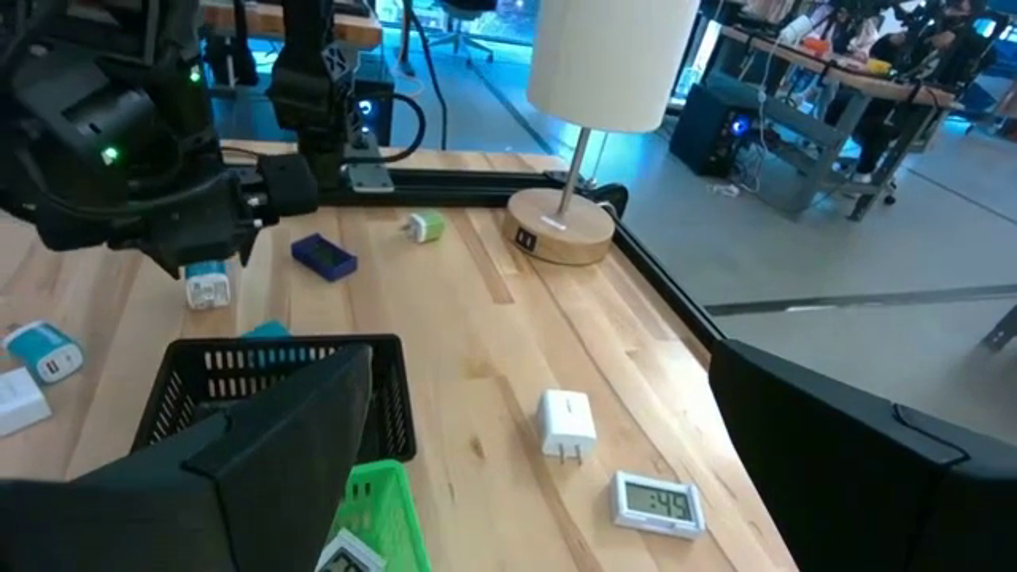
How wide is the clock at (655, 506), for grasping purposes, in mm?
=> 35 mm
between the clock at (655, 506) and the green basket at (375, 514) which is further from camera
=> the clock
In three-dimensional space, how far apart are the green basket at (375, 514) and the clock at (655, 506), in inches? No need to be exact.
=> 8 in
